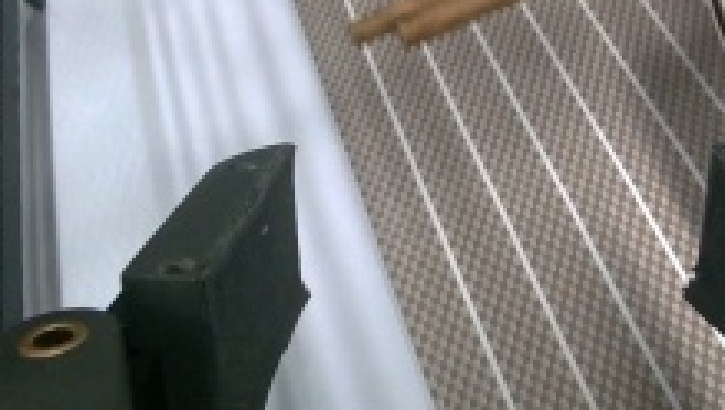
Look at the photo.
How much distance separates the camera from the spot at (x=107, y=342)?
=> 7.1 cm
Guess how far the striped placemat located at (x=537, y=252) is from the lens.
=> 13.5 cm
which one is more distant the spot at (x=18, y=355) or the spot at (x=458, y=107)
=> The spot at (x=458, y=107)
What distance separates the spot at (x=226, y=236) from the camera?
=> 7.8 cm
the depth at the spot at (x=190, y=315)?
=> 7.2 cm
Work out how far the spot at (x=124, y=259) is from the camera's viewpoint.
=> 15.5 cm
